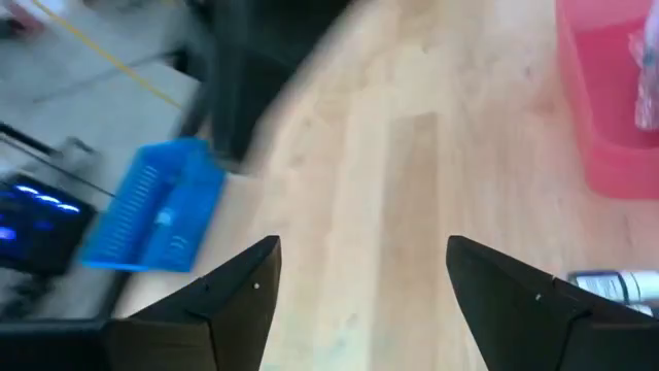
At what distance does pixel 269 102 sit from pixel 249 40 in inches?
0.90

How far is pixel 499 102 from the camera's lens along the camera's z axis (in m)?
0.30

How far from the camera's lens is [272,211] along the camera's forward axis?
0.35m

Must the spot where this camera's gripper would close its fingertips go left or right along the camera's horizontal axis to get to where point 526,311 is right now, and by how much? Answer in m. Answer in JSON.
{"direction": "right", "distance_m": 0.031}

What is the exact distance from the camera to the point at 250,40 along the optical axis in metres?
0.12

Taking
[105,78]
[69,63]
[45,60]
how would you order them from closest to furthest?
[105,78]
[69,63]
[45,60]

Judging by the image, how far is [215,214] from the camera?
38.5 centimetres

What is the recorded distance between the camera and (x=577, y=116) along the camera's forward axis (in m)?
0.24

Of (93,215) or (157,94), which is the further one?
(157,94)

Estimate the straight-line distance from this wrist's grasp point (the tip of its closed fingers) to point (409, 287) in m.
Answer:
0.16

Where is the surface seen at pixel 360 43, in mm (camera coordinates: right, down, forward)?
(37, -186, 426)

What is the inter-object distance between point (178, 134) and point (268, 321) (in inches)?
17.75

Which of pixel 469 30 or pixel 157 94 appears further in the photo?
pixel 157 94

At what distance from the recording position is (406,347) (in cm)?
23.2

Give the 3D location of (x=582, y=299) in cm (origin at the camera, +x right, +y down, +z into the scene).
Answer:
(4.9, 2.2, 6.5)

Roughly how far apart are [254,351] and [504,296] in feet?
0.20

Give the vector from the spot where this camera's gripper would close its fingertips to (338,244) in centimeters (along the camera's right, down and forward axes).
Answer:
(-0.5, 3.0, 18.7)

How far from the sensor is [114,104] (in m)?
2.87

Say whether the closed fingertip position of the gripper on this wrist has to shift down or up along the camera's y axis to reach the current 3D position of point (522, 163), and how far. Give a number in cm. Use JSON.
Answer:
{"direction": "up", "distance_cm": 3.9}

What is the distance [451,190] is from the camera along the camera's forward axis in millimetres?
276

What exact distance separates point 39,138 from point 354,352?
13.268ft

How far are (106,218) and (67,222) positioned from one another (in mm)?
2114

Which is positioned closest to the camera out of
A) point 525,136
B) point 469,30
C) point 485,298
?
point 485,298

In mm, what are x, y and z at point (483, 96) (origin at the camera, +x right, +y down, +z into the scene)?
(140, -86, 307)

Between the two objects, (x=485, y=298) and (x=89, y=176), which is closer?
(x=485, y=298)

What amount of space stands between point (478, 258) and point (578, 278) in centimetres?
15.8

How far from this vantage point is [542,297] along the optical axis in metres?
0.07
